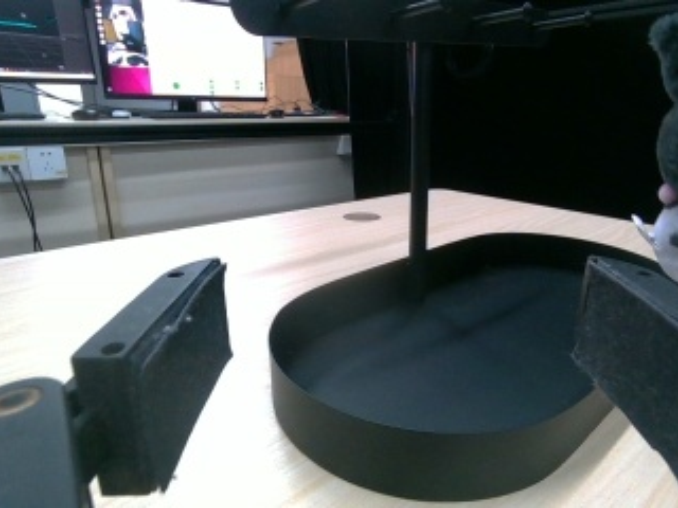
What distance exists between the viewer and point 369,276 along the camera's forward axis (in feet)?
0.973

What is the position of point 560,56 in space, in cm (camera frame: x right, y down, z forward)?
(46.4, -41.5, 93.9)

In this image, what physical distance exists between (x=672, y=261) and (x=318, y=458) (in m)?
0.190

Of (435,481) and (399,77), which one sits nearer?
(435,481)

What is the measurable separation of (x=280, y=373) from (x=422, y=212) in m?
0.157

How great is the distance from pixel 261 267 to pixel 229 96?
1467 mm

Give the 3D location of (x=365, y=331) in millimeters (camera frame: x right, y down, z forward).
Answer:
(17, 48, 283)

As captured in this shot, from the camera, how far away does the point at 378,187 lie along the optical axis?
5.111 ft

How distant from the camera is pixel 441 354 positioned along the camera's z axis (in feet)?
0.838

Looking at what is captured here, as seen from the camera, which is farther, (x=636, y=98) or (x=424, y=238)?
(x=636, y=98)

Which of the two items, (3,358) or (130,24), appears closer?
(3,358)

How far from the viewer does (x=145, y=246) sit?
0.470 meters

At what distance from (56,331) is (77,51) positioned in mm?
1485

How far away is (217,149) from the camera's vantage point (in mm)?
1453

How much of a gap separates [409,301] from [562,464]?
0.155m

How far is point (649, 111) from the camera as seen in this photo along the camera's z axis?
0.800 meters

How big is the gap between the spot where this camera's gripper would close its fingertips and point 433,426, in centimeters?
11.3

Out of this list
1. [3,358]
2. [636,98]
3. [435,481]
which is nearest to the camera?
[435,481]

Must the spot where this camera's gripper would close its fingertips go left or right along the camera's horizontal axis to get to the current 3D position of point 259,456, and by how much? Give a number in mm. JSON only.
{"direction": "left", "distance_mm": 47}

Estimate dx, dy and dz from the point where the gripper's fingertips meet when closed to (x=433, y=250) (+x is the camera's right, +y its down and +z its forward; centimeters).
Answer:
(5.6, -1.0, 22.7)

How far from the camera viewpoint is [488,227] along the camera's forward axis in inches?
20.96

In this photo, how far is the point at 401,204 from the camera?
657 millimetres

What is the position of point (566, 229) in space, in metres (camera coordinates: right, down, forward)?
(0.265, -0.028, 0.521)

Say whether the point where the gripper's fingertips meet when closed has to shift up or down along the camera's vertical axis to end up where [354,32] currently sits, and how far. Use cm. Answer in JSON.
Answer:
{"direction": "up", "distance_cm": 13.1}

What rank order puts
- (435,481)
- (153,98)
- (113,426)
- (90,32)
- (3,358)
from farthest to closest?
(153,98), (90,32), (3,358), (435,481), (113,426)

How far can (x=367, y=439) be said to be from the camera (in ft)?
0.530

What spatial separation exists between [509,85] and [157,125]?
90.1cm
